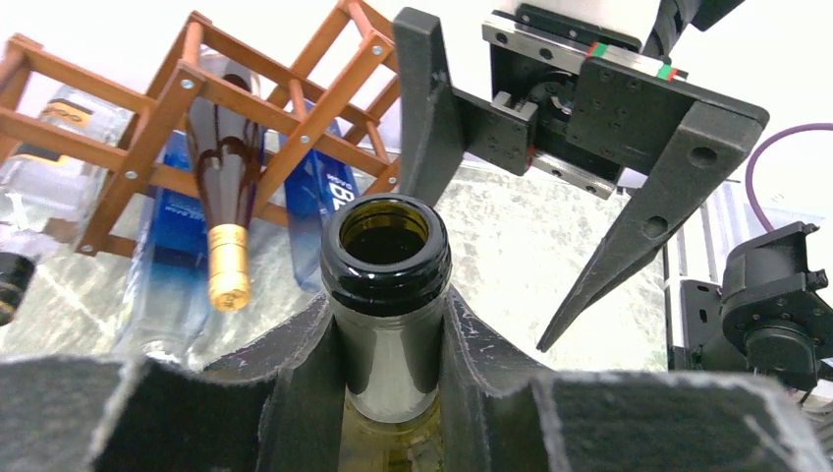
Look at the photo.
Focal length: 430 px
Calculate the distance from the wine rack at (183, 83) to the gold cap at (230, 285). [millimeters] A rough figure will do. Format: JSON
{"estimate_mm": 166}
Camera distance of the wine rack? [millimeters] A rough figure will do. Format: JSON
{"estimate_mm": 328}
